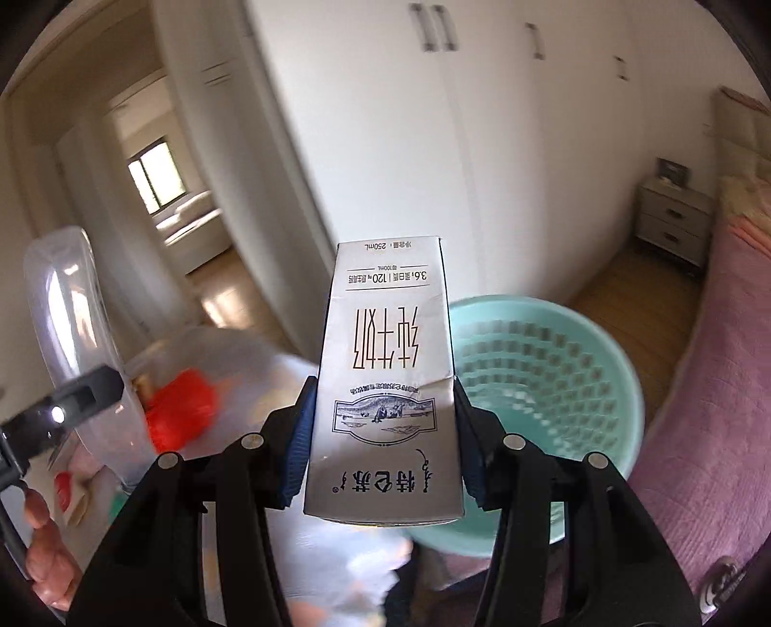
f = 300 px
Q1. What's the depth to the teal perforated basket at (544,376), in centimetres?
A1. 32.0 cm

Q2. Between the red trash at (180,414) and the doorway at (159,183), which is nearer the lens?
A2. The red trash

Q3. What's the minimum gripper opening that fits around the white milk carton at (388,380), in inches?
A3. 1.9 in

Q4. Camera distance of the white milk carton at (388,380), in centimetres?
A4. 10.5 cm

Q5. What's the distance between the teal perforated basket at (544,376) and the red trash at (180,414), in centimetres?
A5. 40.5 cm

